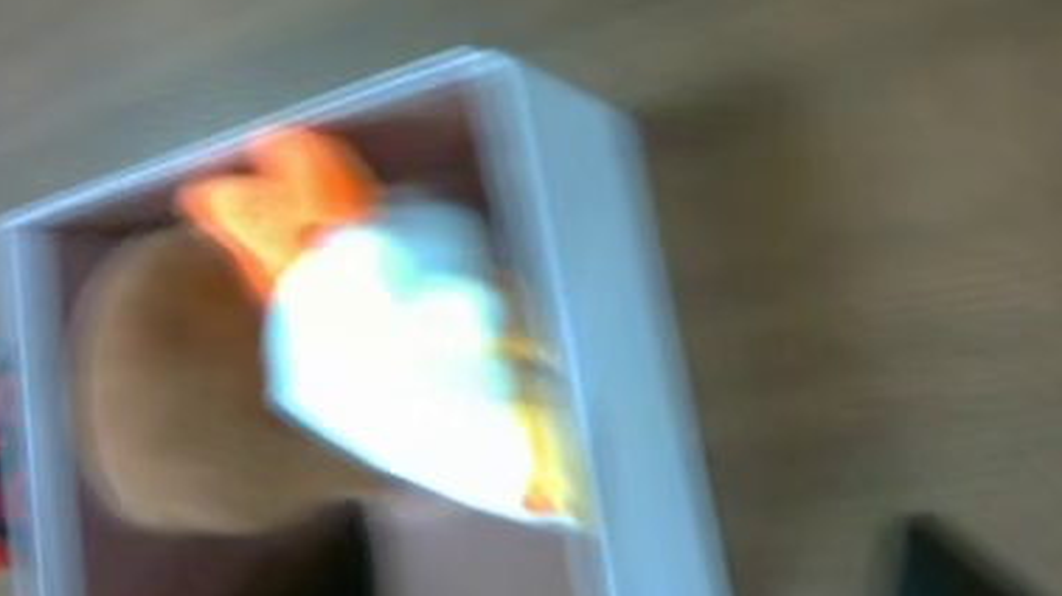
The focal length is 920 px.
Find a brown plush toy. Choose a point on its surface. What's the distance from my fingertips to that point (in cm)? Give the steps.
Where the fingertips would meet: pixel (650, 545), depth ~ 9.5 cm
Brown plush toy: pixel (200, 465), depth ~ 27.7 cm
Ahead = object depth - fingertip depth = 27.7 - 9.5 = 18.2 cm
Right of the fingertips ~ -13.8 cm
Down from the fingertips ~ 4.3 cm
Distance = sqrt(ahead**2 + right**2 + down**2) = sqrt(18.2**2 + (-13.8)**2 + 4.3**2) = 23.2 cm
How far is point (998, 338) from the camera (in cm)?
27.4
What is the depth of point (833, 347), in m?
0.29
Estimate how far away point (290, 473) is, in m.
0.29
